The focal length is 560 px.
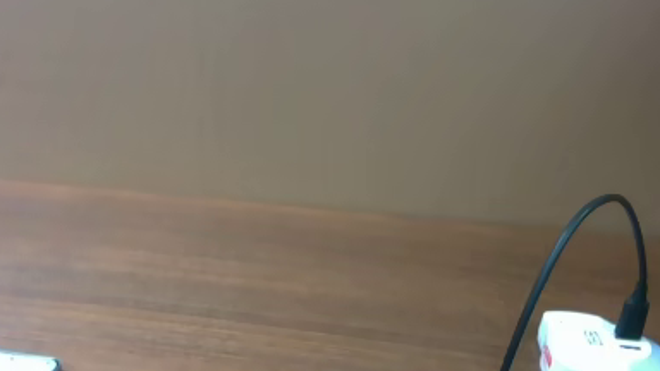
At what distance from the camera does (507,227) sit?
618mm

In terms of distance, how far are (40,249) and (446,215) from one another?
1.388 feet

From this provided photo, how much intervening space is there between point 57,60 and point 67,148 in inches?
3.98

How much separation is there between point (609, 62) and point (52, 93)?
59.8 centimetres

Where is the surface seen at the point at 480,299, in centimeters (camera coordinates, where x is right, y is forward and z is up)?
(13.2, 47.8, -10.0)

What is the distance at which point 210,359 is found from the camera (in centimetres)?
39.0

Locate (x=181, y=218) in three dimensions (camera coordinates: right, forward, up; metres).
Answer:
(-0.160, 0.606, -0.037)

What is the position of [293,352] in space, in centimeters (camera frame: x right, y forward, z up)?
(-2.7, 40.0, -12.2)

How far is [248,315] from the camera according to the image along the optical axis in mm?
442

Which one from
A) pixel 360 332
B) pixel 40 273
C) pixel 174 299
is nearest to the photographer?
pixel 360 332

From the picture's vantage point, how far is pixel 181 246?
0.547 metres

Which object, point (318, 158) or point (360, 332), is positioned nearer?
point (360, 332)

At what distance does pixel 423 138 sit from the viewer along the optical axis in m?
0.609

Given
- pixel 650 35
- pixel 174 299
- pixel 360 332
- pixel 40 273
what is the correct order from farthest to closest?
pixel 650 35
pixel 40 273
pixel 174 299
pixel 360 332

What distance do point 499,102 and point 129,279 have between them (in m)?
0.402

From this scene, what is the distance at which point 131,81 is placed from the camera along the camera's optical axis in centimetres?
62.6

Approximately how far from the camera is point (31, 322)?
0.424 meters

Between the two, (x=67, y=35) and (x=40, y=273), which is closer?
(x=40, y=273)

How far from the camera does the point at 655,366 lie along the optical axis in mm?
322

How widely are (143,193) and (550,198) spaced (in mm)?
471

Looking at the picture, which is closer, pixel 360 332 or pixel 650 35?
pixel 360 332

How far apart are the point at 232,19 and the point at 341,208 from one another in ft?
0.770

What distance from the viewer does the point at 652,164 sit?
58.8cm
